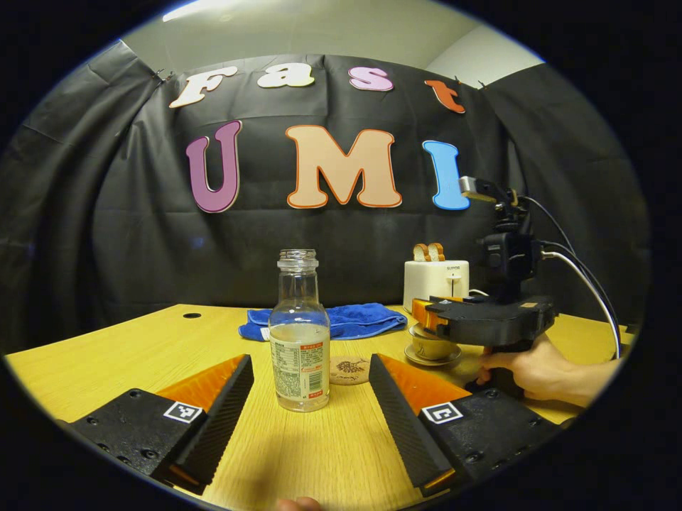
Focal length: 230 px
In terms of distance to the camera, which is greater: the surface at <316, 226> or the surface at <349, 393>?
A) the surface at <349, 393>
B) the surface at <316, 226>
B)
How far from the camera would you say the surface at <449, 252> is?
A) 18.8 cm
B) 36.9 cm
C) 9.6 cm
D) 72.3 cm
D)
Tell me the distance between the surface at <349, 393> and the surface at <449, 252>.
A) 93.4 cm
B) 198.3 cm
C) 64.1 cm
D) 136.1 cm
C)
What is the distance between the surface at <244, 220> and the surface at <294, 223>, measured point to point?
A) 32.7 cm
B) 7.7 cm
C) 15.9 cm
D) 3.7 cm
C)
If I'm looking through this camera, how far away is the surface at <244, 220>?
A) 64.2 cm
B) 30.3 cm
A)
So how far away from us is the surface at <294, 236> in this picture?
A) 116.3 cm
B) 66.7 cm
B)
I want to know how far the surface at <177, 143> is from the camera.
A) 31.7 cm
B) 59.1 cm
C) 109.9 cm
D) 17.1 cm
B)
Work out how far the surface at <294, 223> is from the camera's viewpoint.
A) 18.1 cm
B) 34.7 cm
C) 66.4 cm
C)
